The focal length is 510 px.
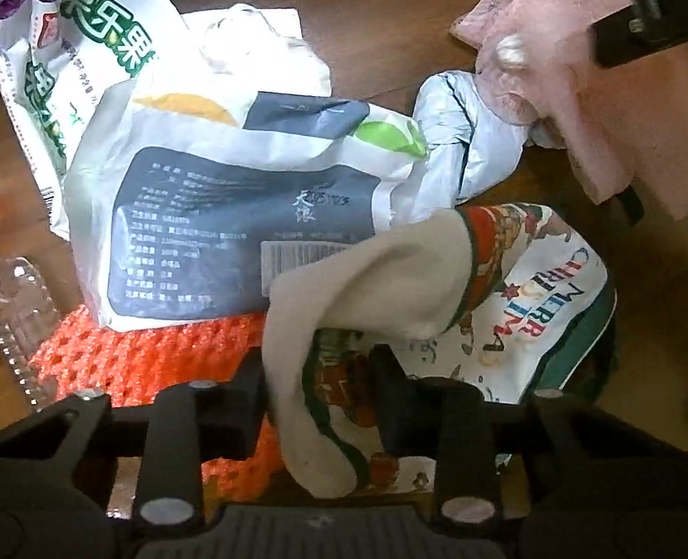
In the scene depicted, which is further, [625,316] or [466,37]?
[625,316]

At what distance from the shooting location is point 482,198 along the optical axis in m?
0.23

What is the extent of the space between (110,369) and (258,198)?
7.9 centimetres

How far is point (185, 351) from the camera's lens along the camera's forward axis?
170 mm

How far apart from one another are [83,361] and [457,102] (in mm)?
177

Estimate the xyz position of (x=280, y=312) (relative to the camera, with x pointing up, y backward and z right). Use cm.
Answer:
(-0.8, -12.5, -1.5)

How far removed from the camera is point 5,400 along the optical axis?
0.22 meters

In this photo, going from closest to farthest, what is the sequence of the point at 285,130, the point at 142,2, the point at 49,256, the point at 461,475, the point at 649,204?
the point at 461,475 < the point at 285,130 < the point at 142,2 < the point at 49,256 < the point at 649,204

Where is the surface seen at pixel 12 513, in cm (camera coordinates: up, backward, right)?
(-3.2, -5.3, -4.3)

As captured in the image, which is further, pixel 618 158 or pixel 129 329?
pixel 618 158

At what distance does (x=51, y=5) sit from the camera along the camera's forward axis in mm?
163

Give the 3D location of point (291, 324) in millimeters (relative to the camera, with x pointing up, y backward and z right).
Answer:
(-11, -124, -12)

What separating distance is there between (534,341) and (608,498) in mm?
135

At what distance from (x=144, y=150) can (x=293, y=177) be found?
1.92 inches

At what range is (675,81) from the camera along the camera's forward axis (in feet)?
0.50

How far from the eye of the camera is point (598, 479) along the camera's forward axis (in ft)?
0.21

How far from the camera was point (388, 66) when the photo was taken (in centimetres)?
21.9

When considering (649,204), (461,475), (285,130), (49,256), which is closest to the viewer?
(461,475)

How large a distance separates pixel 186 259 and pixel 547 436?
0.12 metres

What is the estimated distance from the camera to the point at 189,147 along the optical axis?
0.465ft

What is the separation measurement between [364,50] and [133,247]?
0.14 metres

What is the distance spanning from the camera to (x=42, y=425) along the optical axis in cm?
8.0

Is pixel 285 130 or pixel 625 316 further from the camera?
pixel 625 316
